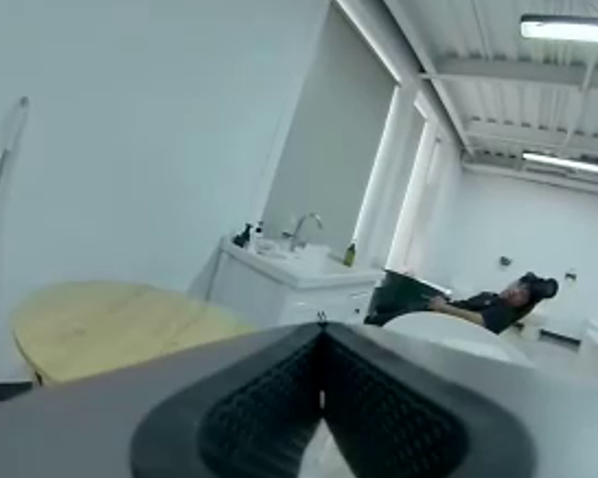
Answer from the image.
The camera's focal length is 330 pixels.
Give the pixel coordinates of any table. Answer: (119, 325)
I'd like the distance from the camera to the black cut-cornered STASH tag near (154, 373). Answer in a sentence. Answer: No black cut-cornered STASH tag in view, so I can't say.
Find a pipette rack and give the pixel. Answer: There isn't a pipette rack in this view.
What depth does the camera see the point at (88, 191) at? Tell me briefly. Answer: Looks like 1.03 metres.
